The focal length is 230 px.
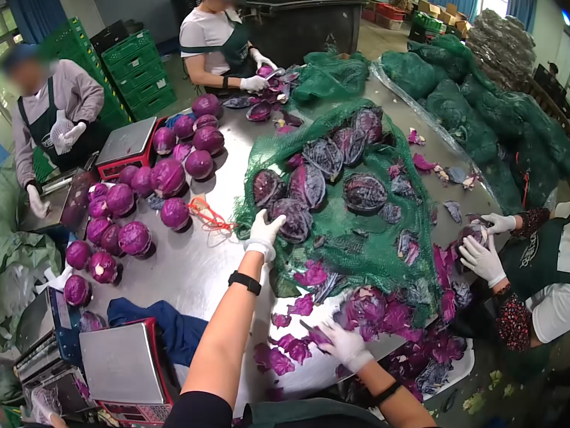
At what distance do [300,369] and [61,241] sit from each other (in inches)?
42.14

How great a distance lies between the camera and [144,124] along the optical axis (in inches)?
33.17

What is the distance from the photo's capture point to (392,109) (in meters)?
0.95

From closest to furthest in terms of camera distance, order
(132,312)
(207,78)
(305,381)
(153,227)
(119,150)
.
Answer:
(305,381), (132,312), (153,227), (119,150), (207,78)

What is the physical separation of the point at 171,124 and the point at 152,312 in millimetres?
827

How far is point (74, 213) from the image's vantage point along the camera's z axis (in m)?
0.67

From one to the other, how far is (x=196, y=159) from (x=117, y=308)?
0.57 metres

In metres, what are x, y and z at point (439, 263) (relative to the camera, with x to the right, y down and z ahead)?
(0.480, 0.150, 0.593)

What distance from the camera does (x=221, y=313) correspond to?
36.5 centimetres

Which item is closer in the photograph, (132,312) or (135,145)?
(132,312)

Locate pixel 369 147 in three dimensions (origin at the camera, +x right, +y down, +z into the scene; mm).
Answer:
(314, -239, 790)

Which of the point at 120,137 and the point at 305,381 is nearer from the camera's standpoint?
the point at 305,381

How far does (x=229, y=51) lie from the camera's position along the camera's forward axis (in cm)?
86.3

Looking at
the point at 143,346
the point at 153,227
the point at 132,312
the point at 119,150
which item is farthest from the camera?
the point at 119,150

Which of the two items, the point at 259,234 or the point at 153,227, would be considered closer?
the point at 259,234

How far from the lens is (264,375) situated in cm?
48.3

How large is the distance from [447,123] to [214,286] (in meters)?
1.17

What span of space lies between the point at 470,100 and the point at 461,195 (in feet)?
2.16

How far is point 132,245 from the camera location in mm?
589

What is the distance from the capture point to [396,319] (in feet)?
1.59

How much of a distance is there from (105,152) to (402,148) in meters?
1.22

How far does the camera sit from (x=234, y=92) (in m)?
1.02

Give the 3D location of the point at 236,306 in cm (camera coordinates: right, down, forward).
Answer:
(-8.4, 16.3, 38.1)
